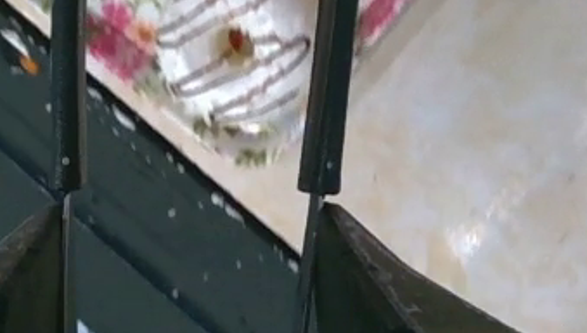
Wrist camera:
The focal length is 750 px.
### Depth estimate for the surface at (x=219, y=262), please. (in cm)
I'd estimate 36.0 cm.

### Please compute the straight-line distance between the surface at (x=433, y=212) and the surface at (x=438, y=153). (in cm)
Looks like 2.6 cm.

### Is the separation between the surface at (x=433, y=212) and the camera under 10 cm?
nope

